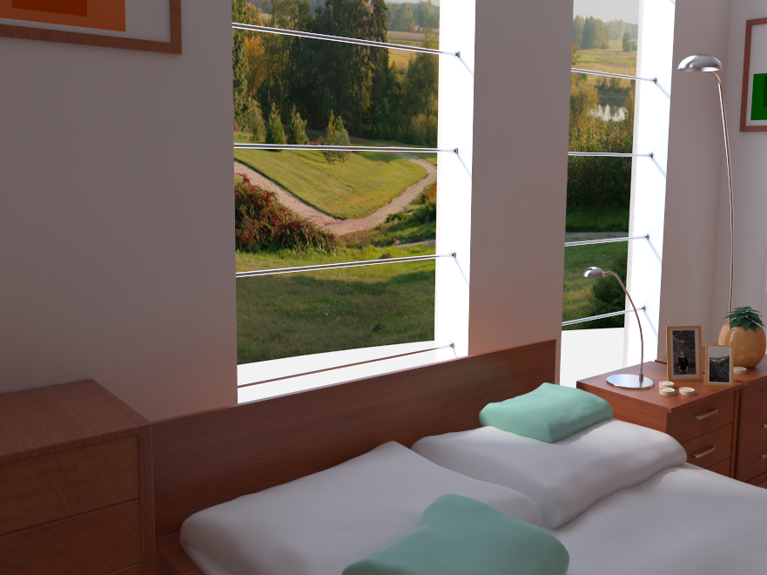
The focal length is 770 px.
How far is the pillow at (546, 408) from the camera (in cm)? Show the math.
Endpoints: (479, 417), (612, 409)
True size ≈ 40.6 cm
Apparent size = √((612 - 479)² + (417 - 409)²) = 133 px
Depth = focal length · true size / apparent size = 770 · 40.6 / 133 = 235.1 cm
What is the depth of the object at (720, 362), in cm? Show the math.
Endpoints: (718, 345), (718, 384)
True size ≈ 13.4 cm
Apparent size = 384 - 345 = 39 px
Depth = focal length · true size / apparent size = 770 · 13.4 / 39 = 264.6 cm
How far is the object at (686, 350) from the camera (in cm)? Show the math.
Endpoints: (683, 325), (685, 380)
True size ≈ 18.9 cm
Apparent size = √((685 - 683)² + (380 - 325)²) = 55 px
Depth = focal length · true size / apparent size = 770 · 18.9 / 55 = 264.6 cm
